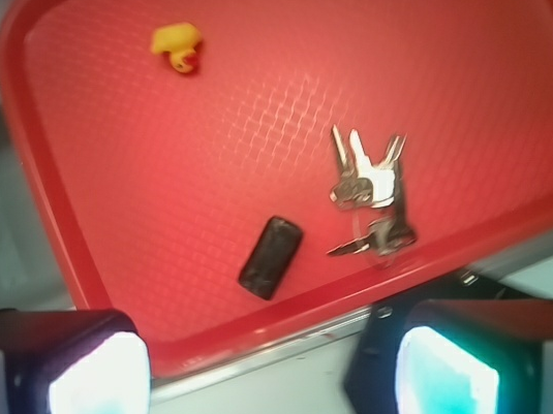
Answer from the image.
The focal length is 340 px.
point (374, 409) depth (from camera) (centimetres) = 23
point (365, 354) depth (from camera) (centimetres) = 23
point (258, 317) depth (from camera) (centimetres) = 23
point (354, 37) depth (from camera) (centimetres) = 23
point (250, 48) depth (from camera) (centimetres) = 23
